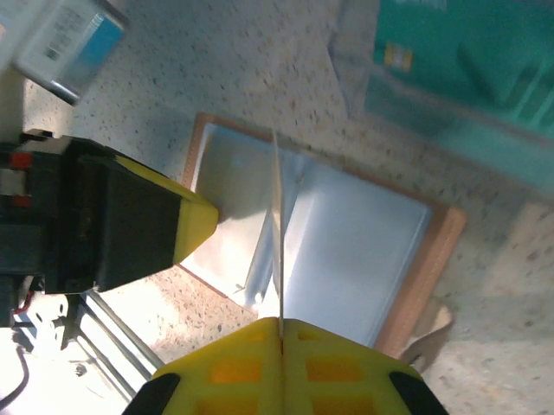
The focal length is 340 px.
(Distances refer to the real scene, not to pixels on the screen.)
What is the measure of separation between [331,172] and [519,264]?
89mm

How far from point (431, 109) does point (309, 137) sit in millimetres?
60

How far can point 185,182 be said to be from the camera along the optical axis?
22.8cm

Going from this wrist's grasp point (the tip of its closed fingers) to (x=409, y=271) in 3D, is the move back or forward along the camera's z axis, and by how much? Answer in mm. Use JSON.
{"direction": "forward", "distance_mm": 62}

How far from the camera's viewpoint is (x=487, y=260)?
140 millimetres

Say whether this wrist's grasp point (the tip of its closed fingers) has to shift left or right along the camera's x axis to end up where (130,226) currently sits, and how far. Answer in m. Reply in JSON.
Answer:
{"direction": "left", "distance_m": 0.068}

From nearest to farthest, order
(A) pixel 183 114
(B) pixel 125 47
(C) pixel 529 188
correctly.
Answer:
1. (C) pixel 529 188
2. (A) pixel 183 114
3. (B) pixel 125 47

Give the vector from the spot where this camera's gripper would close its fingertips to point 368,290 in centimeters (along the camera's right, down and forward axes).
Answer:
(4.1, 0.3, 6.5)

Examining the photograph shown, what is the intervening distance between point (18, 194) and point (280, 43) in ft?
0.461

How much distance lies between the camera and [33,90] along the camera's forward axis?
0.328m

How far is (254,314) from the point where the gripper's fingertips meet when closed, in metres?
0.118

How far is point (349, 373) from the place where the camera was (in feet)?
0.231

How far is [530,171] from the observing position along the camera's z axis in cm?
12.9

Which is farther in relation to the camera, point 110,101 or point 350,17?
point 110,101

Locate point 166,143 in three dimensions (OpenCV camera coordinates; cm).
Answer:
(-7.8, -4.7, 23.5)

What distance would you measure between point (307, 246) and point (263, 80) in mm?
95

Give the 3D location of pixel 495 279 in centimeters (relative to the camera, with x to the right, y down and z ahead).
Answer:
(9.0, 2.8, 13.9)

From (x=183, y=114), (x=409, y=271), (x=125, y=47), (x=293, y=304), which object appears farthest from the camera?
(x=125, y=47)

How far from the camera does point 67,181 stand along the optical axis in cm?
13.5

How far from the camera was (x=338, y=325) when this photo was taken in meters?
0.167

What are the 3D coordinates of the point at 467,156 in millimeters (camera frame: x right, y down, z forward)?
(79, -23, 140)

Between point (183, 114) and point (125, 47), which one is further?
point (125, 47)

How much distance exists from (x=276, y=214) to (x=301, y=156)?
0.035 m

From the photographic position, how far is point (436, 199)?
148mm

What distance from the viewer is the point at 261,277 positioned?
0.198 m

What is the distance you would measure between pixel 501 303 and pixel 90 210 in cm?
17.7

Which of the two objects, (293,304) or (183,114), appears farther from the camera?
(183,114)
